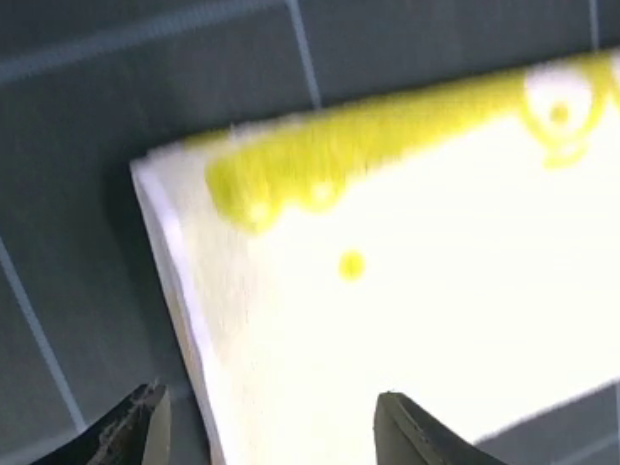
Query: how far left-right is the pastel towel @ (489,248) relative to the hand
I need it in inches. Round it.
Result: About 3 inches right.
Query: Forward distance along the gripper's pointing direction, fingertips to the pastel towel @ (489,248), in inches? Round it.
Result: Around 3 inches to go.
